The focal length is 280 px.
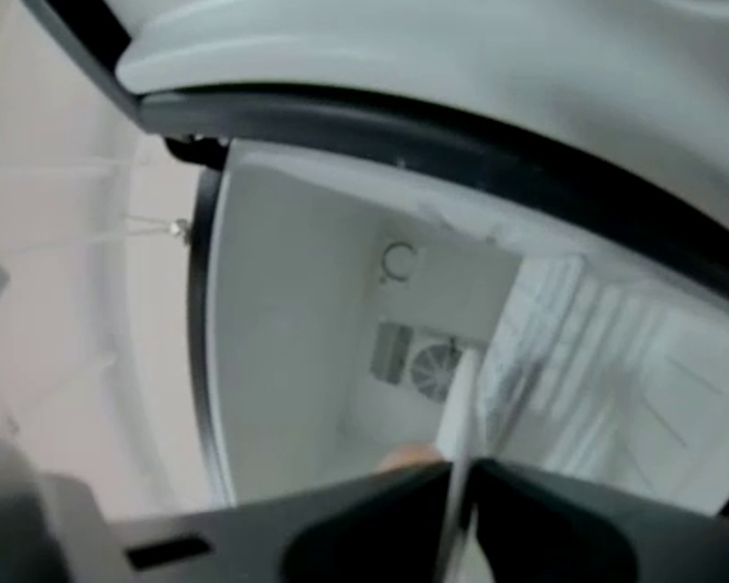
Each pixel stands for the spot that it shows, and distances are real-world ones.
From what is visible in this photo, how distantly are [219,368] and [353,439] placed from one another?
0.954 ft

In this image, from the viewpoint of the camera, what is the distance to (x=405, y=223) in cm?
32.6

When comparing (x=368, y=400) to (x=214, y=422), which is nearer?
(x=214, y=422)

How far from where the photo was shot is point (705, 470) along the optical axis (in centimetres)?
8.8

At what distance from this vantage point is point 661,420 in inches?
6.39

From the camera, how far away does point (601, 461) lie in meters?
0.234

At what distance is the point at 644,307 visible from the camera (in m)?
0.227

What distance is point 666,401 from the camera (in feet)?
0.536

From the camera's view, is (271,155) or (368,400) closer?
(271,155)

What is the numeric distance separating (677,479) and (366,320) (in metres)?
0.398

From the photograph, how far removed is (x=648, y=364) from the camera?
0.213 m

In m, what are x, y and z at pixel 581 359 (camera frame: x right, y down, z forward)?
(0.265, 0.081, 0.270)

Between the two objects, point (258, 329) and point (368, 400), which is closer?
point (258, 329)

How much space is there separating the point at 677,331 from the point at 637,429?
12.9 cm

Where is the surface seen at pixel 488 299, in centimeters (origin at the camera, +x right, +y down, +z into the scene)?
(14.2, 0.7, 30.3)

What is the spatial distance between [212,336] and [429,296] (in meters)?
0.230

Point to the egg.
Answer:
(407, 459)

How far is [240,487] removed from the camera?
0.728 ft

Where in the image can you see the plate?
(462, 414)
